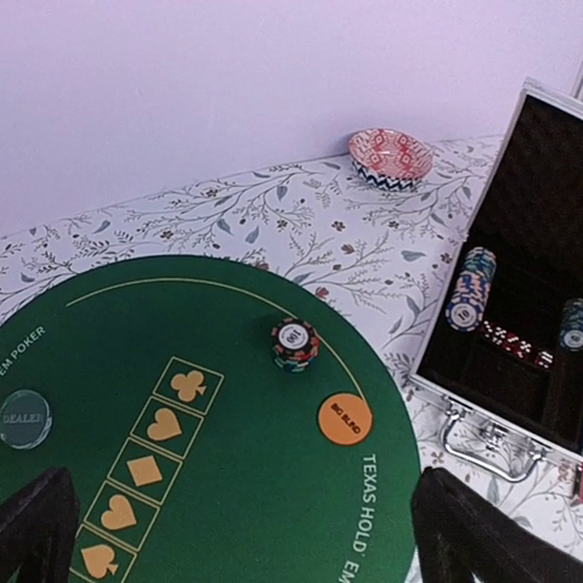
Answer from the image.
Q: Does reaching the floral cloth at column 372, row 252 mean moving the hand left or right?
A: right
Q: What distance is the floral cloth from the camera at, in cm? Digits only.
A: 47.6
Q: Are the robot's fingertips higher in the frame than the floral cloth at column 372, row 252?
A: no
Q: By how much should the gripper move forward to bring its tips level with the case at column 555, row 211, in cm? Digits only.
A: 28.4
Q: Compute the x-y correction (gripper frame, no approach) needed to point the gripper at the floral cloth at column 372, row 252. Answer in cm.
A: right: 15.2, then down: 8.1
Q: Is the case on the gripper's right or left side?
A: right
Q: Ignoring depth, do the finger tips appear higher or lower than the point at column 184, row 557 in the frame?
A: higher
